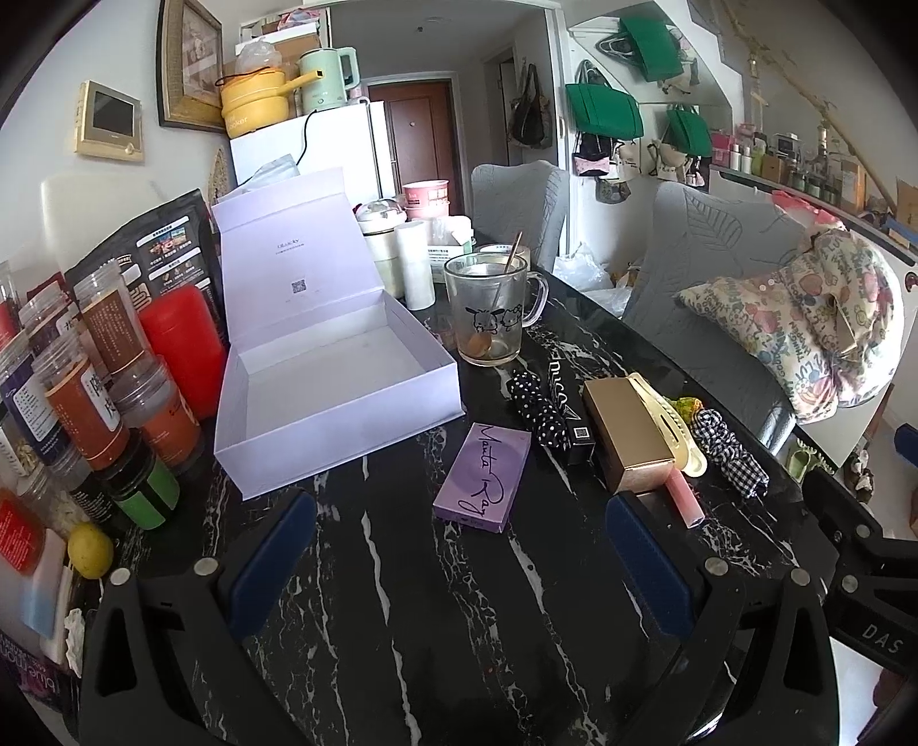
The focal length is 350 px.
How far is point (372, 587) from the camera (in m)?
0.203
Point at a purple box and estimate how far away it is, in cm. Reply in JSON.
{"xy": [476, 496], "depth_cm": 24.0}
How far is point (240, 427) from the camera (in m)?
0.321
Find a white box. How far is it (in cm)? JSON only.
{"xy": [333, 374], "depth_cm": 40.1}
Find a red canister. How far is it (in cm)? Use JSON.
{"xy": [179, 327], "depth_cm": 29.6}
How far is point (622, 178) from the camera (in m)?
1.710
